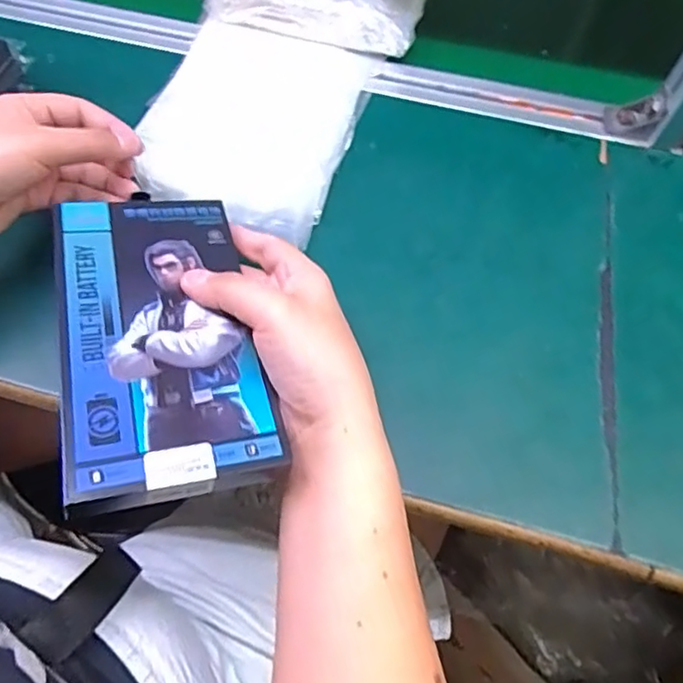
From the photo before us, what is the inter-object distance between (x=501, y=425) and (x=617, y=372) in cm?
8.0

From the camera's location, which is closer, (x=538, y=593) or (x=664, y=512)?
(x=664, y=512)

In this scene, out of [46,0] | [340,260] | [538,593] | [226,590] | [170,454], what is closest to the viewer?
[170,454]

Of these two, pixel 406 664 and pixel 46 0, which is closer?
pixel 406 664

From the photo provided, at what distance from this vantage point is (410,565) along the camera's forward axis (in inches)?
11.24

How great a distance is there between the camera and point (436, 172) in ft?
1.443

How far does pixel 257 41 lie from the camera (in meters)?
0.488

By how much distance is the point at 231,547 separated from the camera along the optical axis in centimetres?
46.9

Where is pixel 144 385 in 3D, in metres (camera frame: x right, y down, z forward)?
(-0.090, 0.018, 0.283)

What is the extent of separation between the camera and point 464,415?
1.197ft

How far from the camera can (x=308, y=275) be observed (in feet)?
1.066

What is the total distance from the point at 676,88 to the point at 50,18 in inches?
20.23

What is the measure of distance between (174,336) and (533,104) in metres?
0.354

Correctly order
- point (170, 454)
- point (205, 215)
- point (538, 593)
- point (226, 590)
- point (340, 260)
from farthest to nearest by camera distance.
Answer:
point (538, 593) > point (226, 590) > point (340, 260) > point (205, 215) > point (170, 454)

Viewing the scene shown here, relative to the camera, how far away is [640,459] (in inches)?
14.27

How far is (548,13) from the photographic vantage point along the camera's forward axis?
2.330 feet

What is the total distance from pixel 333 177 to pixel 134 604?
28.6 centimetres

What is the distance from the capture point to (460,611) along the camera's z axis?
66.9cm

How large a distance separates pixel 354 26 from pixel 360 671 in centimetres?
43.0

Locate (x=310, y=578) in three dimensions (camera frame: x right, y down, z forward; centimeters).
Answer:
(-1.4, 9.8, 28.7)

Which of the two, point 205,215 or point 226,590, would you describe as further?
point 226,590

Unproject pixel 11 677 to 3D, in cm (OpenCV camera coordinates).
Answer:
(-9.4, 9.3, 19.0)

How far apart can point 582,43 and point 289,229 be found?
585 mm
